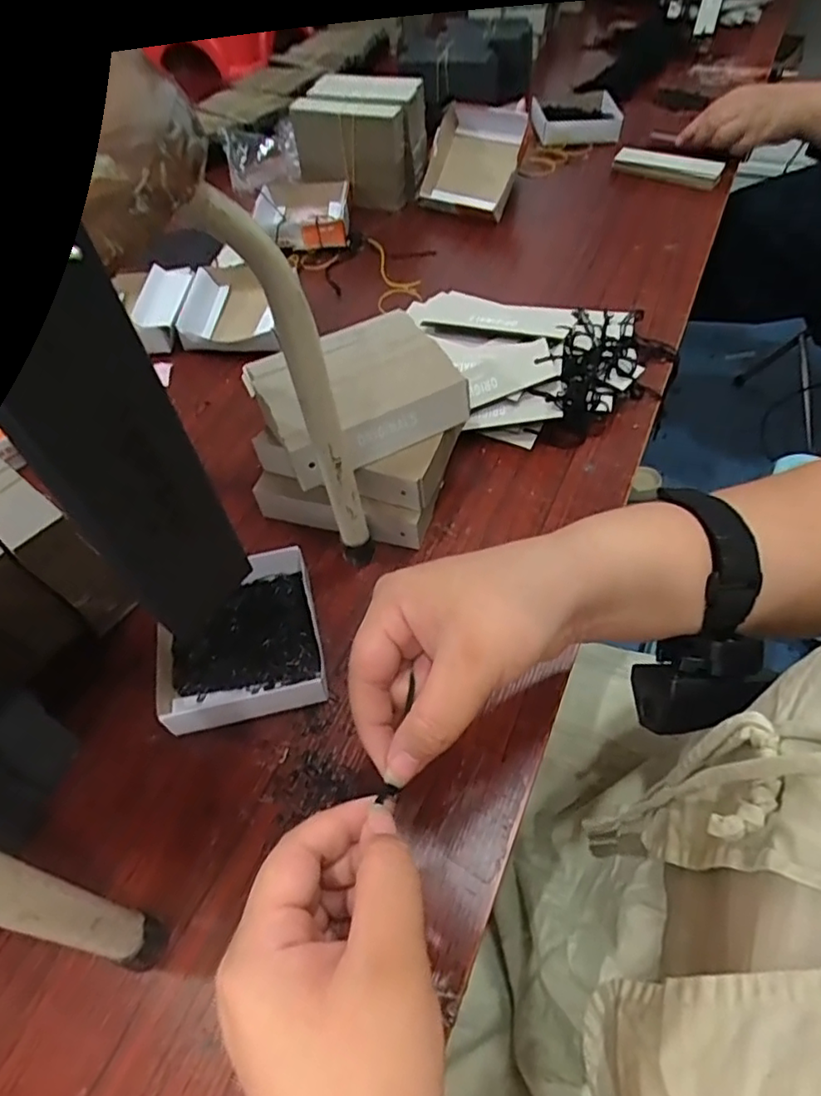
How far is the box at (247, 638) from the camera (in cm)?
39.0
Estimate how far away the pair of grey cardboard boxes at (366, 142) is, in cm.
73.4
